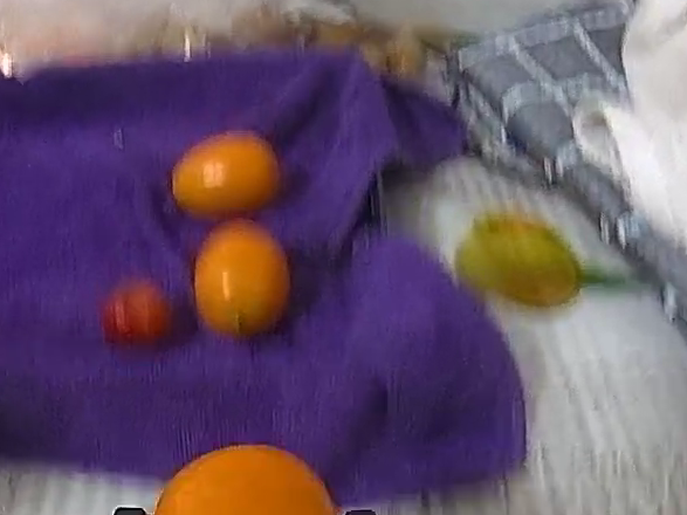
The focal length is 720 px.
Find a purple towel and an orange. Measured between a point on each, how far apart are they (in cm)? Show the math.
Purple towel: at (5, 204), depth ~ 31.2 cm
Orange: at (239, 283), depth ~ 22.6 cm
Offset across the image ~ 11.7 cm
Depth offset = 31.2 - 22.6 = 8.6 cm
Straight-line distance = sqrt(offset across the image**2 + depth offset**2) = sqrt(11.7**2 + 8.6**2) = 14.5 cm
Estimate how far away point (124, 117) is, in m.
0.343
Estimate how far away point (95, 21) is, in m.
0.353
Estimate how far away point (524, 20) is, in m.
0.343
